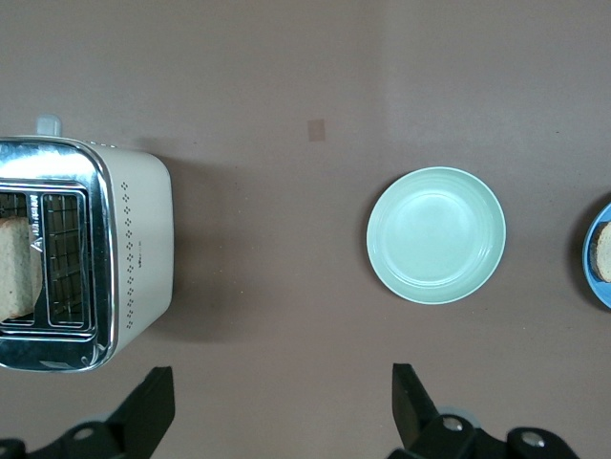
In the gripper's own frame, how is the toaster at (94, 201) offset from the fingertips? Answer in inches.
Measured from the fingertips in the gripper frame, the toaster at (94, 201) lies 8.0 inches to the left, 3.0 inches up and 8.2 inches forward.
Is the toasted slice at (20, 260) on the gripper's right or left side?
Left.
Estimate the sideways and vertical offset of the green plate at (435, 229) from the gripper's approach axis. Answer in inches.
Shift 7.7 inches to the right and 1.3 inches up.
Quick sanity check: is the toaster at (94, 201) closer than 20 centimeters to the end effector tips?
Nope
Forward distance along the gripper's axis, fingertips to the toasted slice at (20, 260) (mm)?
215 millimeters along the approach axis.
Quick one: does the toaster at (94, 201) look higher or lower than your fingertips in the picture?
In the picture, the toaster at (94, 201) appears higher than the fingertips.
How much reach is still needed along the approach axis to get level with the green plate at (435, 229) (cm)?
The green plate at (435, 229): 38.3 centimeters.
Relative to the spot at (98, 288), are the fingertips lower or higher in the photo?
In the photo, the fingertips appear lower than the spot at (98, 288).
